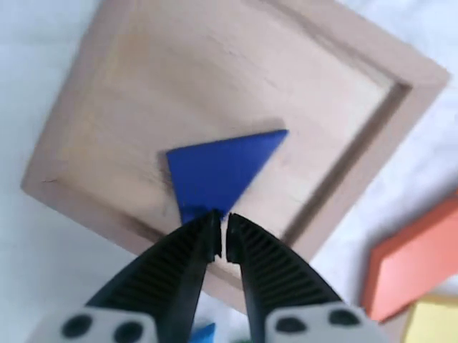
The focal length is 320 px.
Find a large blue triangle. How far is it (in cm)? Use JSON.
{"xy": [218, 172], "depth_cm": 12.7}
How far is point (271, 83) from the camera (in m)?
0.120
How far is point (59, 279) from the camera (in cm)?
14.8
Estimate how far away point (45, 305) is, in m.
0.152
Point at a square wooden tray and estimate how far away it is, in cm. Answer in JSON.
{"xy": [401, 79], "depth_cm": 11.5}
